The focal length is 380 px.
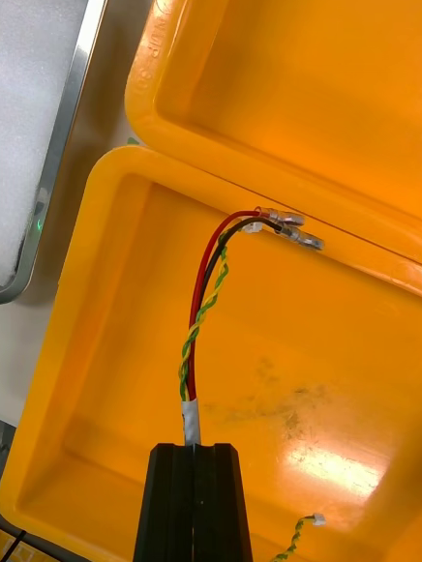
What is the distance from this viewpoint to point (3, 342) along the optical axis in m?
0.323

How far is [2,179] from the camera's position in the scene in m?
0.264

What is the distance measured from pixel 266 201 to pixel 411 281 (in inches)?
3.36

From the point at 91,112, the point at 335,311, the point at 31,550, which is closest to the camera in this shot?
the point at 91,112

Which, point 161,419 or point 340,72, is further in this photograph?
point 161,419

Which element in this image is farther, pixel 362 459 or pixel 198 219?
pixel 362 459

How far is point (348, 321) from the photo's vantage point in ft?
0.912

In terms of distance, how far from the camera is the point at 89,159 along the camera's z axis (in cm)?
26.3

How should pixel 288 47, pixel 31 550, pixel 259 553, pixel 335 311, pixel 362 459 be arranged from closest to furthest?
pixel 288 47 → pixel 335 311 → pixel 362 459 → pixel 259 553 → pixel 31 550

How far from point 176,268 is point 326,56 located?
16.6cm

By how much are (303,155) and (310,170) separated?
1.1 centimetres

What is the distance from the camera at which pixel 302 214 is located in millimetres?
194

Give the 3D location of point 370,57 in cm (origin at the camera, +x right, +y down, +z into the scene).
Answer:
(9.4, -13.2, 22.2)

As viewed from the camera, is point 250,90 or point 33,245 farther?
point 33,245

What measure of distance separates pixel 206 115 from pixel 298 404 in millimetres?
224

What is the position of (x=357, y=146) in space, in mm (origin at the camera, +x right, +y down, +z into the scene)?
(91, -84, 239)

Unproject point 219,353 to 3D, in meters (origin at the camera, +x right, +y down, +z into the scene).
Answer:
(0.006, 0.056, 0.297)

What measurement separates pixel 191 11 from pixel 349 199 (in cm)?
11.8

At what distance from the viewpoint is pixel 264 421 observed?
0.312 m

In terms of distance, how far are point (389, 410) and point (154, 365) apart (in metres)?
0.184

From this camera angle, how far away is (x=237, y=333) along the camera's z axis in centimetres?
29.0

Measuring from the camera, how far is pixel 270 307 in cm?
28.1

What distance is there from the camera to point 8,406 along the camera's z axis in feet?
1.131
